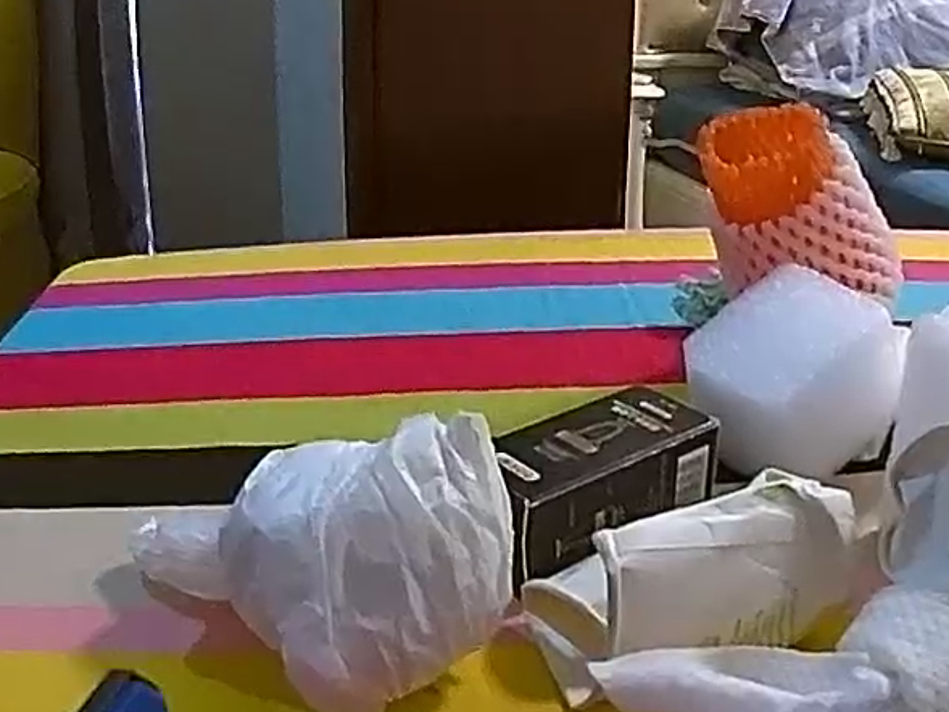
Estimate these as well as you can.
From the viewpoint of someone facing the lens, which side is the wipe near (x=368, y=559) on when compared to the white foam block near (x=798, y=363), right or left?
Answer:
Right
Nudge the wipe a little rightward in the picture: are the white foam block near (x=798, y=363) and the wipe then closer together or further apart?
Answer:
Closer together
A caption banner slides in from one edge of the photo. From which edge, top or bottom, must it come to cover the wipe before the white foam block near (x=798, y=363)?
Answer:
Bottom
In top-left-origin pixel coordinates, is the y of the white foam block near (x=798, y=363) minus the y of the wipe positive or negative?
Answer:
Negative
